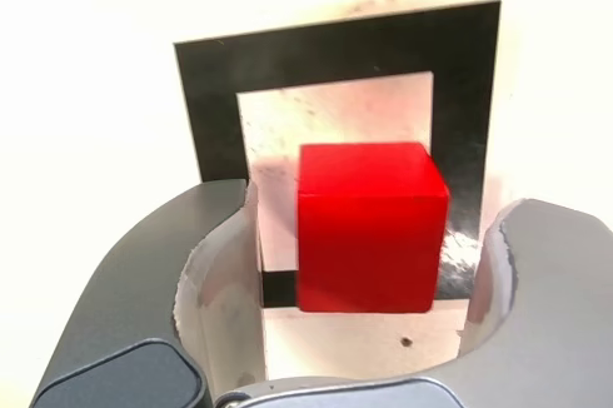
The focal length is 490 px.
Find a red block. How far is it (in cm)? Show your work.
Pixel: (372, 199)
Edge pixels: (298, 227), (444, 227)
Apparent size = 444 - 298 = 146 px
Real size: about 3.7 cm
Depth = focal length * real size / apparent size = 490 * 3.7 / 146 = 12.4 cm
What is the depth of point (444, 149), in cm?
15.3
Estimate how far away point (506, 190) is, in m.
0.158
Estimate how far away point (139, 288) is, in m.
0.085
